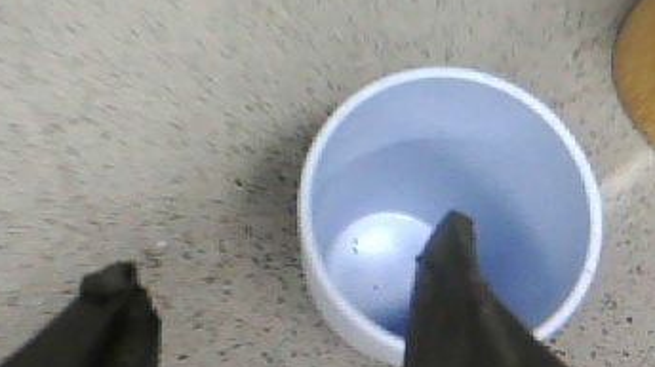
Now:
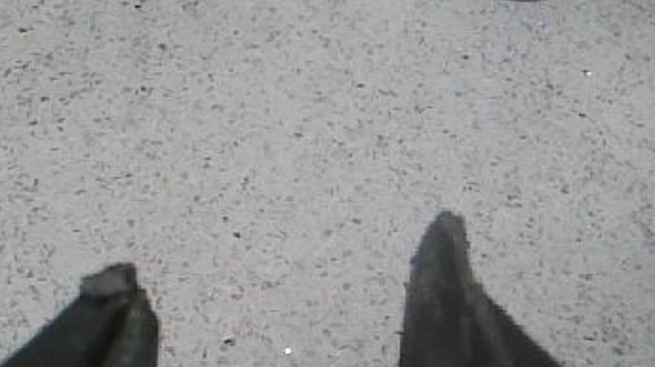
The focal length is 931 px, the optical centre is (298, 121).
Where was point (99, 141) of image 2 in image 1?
out of view
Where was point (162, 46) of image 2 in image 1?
out of view
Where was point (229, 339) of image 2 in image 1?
out of view
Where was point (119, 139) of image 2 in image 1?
out of view
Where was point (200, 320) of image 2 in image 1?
out of view
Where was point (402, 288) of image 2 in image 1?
out of view
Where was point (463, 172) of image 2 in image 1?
out of view
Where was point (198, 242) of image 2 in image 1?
out of view
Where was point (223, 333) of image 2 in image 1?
out of view
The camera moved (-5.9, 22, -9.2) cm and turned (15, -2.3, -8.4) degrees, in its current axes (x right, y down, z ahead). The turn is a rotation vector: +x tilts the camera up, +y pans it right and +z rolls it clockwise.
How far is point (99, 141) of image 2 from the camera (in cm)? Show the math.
In image 1: out of view, so can't triangulate
Depth by eye ≈ 33.4 cm
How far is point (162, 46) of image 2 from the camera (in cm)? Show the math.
In image 1: out of view, so can't triangulate
Depth by eye ≈ 36.0 cm
